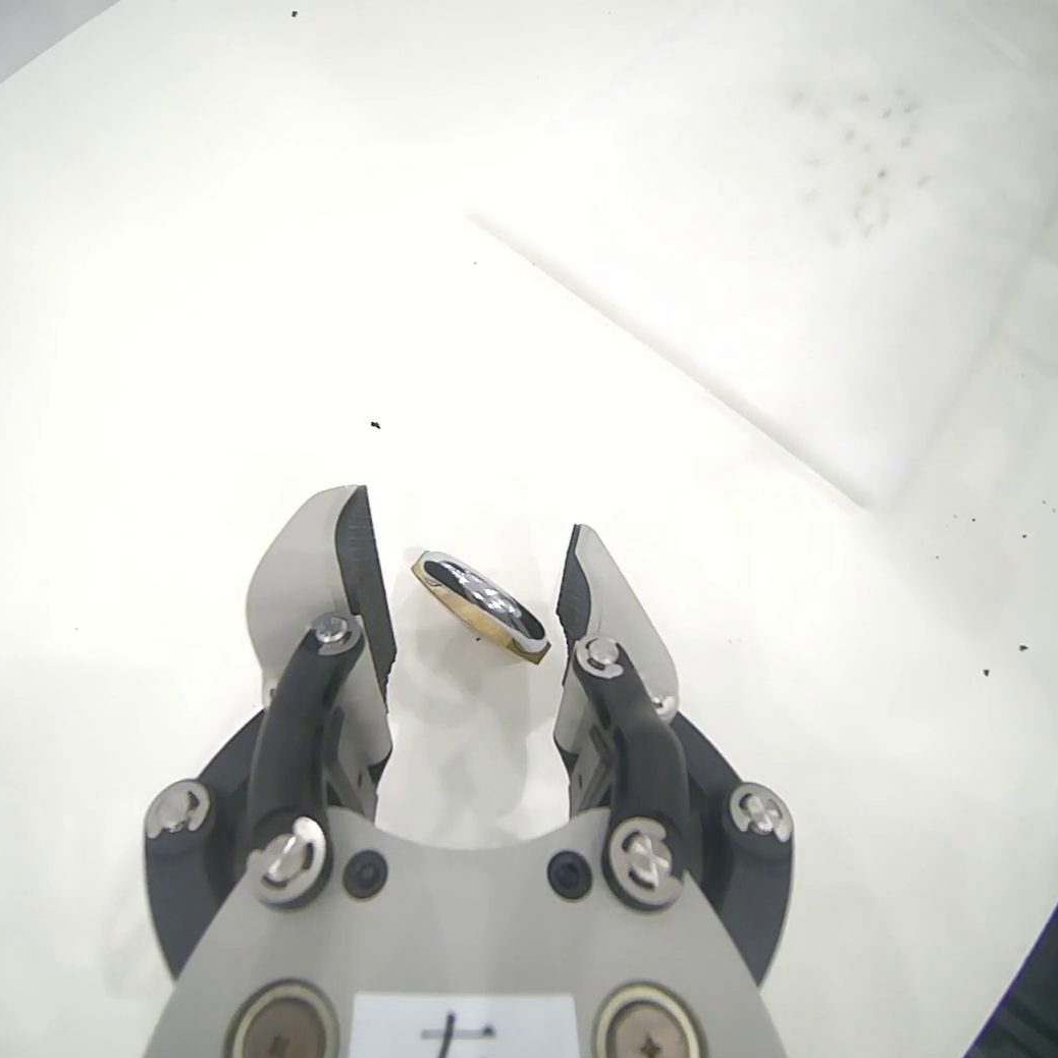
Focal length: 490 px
(1) The shiny silver shackle: how long?
A: 0.7 cm
B: 1.3 cm
C: 4.6 cm
D: 2.5 cm
Solution: C
(2) How wide does the shiny silver shackle measure?
Solution: 1.4 cm
